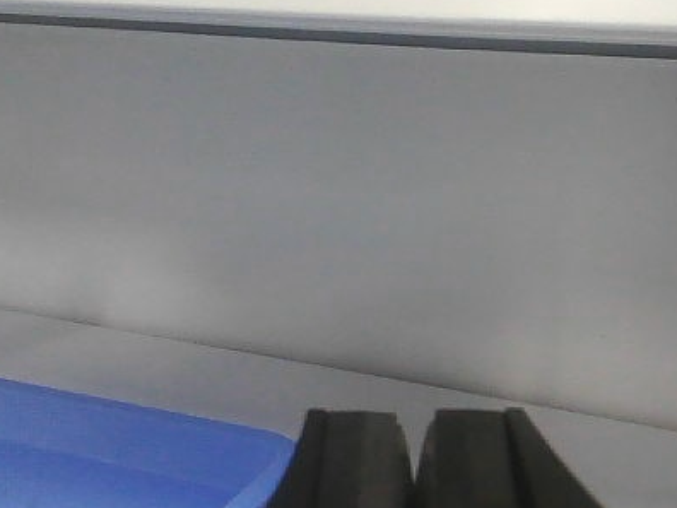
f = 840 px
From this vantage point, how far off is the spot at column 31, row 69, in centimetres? 78.5 centimetres
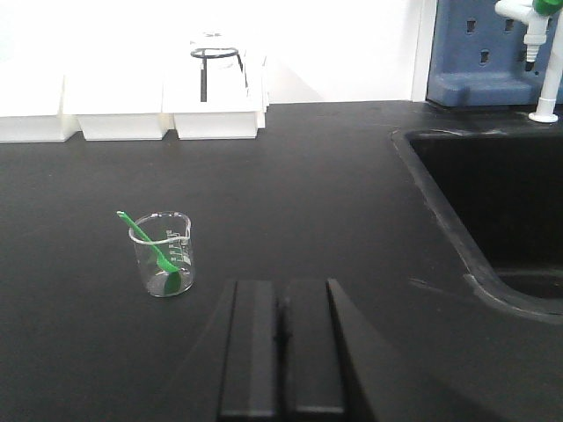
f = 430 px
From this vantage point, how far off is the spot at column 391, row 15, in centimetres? 81.6 centimetres
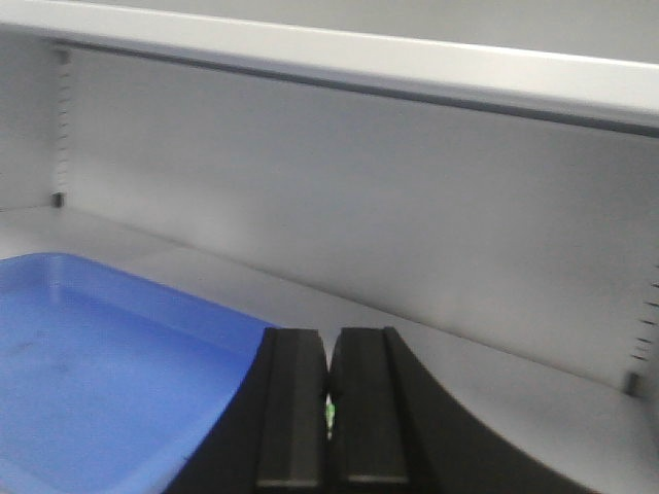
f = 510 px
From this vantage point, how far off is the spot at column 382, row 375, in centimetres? 9.7 centimetres
